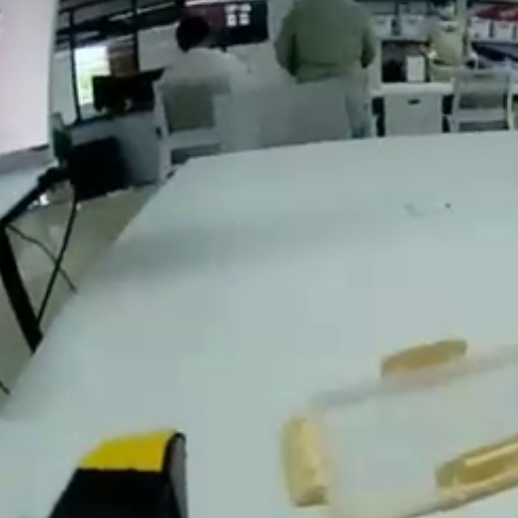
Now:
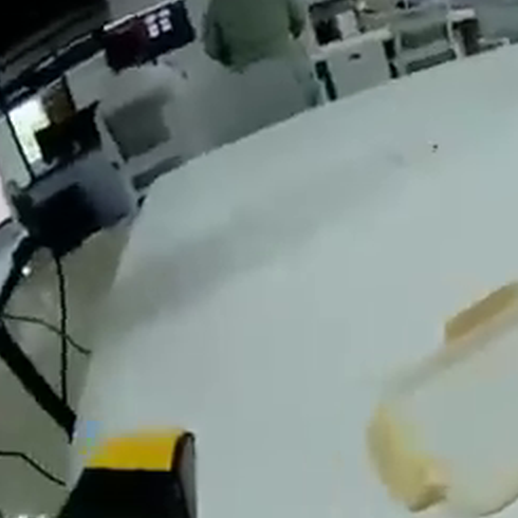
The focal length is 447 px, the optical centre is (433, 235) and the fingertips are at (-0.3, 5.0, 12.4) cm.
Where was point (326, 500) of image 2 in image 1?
[226, 473]
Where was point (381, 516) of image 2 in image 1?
[267, 501]
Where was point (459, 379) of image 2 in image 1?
[380, 410]
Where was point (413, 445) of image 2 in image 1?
[315, 451]
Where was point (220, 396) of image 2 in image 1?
[171, 364]
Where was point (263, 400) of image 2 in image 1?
[206, 379]
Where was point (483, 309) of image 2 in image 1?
[420, 356]
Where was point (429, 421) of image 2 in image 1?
[338, 437]
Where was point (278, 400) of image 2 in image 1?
[218, 382]
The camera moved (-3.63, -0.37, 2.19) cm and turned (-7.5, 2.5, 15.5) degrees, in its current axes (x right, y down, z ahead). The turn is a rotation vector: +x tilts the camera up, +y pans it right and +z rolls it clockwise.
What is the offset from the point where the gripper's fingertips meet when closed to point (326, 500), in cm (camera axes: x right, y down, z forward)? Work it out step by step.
In image 1: (226, 473)
Lens distortion: too large to triangulate
Depth by eye ≈ 21.4 cm
Right of the camera ≈ -6.0 cm
Down from the camera ≈ 14.8 cm
Offset = (right, down, depth) - fingertips = (-6.0, 14.8, 21.4) - (-0.3, 5.0, 12.4) = (-5.7, 9.8, 9.0) cm
Between the fingers? no
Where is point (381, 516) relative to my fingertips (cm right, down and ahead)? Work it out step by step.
In image 1: (267, 501)
Lens distortion: too large to triangulate
Depth by eye ≈ 20.0 cm
Right of the camera ≈ -2.7 cm
Down from the camera ≈ 14.8 cm
Offset = (right, down, depth) - fingertips = (-2.7, 14.8, 20.0) - (-0.3, 5.0, 12.4) = (-2.4, 9.8, 7.6) cm
Between the fingers? no
